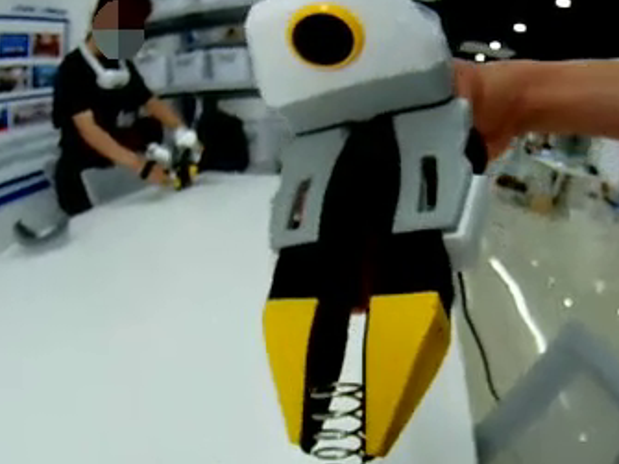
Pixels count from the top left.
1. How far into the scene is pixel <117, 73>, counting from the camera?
About 128.9cm
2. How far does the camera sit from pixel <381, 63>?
About 13.4cm
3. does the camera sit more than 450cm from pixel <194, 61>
Nope
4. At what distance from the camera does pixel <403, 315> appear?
About 10.5cm
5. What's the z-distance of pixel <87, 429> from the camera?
About 34.2cm
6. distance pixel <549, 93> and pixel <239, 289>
About 58.3cm
